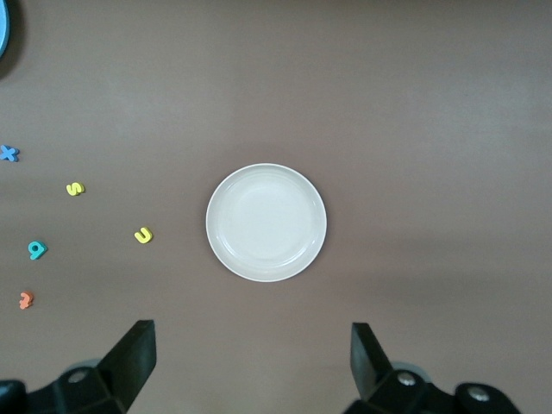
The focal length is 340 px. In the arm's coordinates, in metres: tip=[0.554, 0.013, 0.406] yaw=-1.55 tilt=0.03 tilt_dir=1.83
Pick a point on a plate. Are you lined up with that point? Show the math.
Plate: pixel (265, 223)
Where the gripper would land: (276, 214)
Offset right in the image ≈ -0.019 m
Offset up in the image ≈ -0.017 m
Image right, in the arm's axes = (cos(yaw), sin(yaw)) = (cos(-1.55), sin(-1.55)) = (0.021, -1.000)
Image up, in the arm's axes = (-sin(yaw), cos(yaw)) = (1.000, 0.021)
Move = offset right × image right + offset up × image up = -0.019 × (0.021, -1.000) + (-0.017) × (1.000, 0.021) = (-0.017, 0.019) m
Target = tip + move = (0.554, 0.013) + (-0.017, 0.019) = (0.537, 0.032) m
Length of the move = √((-0.017)² + 0.019²) = 0.025 m
Lined up (within 0.02 m)? 0.025 ≥ 0.02, so no
